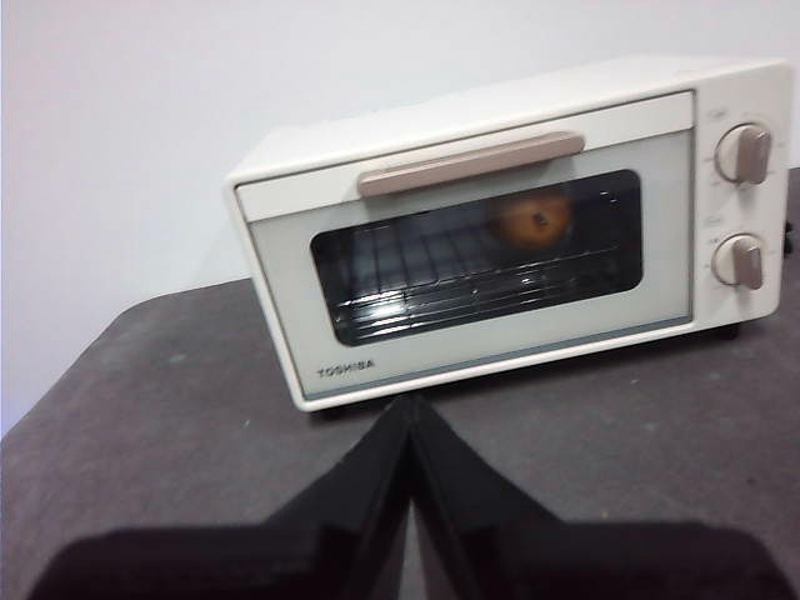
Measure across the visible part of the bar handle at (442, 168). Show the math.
Actual size ≈ 13.6 cm
Edges: (357, 187), (584, 139)
Apparent size = √((584 - 357)² + (187 - 139)²) = 232 px
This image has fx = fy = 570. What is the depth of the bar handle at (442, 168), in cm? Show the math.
Depth = focal length · actual size / apparent size = 570 · 13.6 / 232 = 33.4 cm
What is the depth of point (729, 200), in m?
0.378
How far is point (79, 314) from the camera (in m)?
0.811
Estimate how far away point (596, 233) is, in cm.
38.7
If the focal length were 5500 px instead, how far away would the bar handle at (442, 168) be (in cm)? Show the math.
Depth = focal length · actual size / apparent size = 5500 · 13.6 / 232 = 322.4 cm
